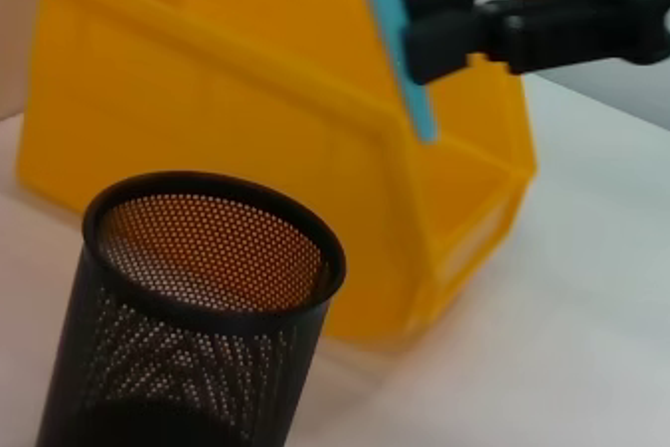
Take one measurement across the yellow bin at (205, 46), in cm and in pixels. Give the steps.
Actual size ≈ 23.5 cm
Edge pixels: (40, 9), (507, 230)
Size in the image = √((507 - 40)² + (230 - 9)²) = 517 px
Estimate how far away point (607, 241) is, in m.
0.69
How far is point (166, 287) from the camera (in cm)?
42.3
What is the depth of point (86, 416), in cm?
36.9
